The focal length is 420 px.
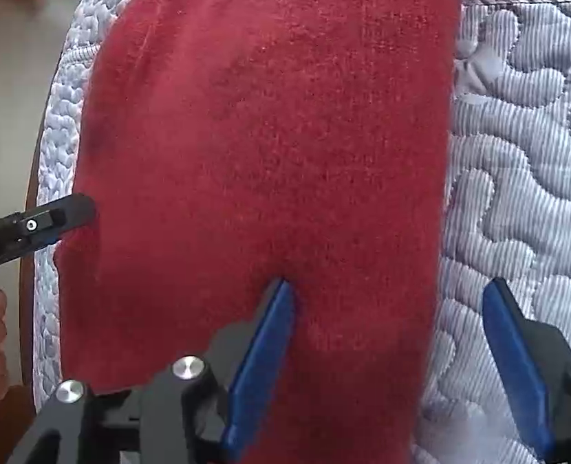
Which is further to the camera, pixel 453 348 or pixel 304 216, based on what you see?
pixel 453 348

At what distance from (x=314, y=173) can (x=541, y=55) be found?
10.3 centimetres

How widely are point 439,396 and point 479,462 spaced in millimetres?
37

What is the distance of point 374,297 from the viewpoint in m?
0.14

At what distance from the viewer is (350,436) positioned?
14.7 centimetres

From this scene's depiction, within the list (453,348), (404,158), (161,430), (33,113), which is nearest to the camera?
(161,430)

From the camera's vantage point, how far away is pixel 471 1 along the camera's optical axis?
151 mm

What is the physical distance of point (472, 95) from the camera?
0.527 feet

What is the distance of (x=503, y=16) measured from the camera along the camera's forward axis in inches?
5.58

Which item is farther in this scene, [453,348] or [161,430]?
[453,348]

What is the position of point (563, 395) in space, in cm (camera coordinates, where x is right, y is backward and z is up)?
(5.2, -6.6, -3.4)

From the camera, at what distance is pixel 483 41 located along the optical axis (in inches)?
5.94

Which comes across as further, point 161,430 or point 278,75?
point 278,75

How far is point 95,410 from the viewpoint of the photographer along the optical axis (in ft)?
0.26

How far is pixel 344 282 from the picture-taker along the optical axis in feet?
0.45

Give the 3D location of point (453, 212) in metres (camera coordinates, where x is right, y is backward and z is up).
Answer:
(0.071, -0.170, 0.008)

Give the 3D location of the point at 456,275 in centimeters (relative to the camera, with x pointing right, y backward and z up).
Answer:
(7.3, -17.1, -2.0)

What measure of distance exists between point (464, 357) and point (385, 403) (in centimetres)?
4.7

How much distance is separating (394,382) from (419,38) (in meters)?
0.12

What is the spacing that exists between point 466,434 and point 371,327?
0.08 m

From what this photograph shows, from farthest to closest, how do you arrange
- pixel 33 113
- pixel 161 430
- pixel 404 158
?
pixel 33 113 → pixel 404 158 → pixel 161 430

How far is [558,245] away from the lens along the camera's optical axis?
0.14 meters
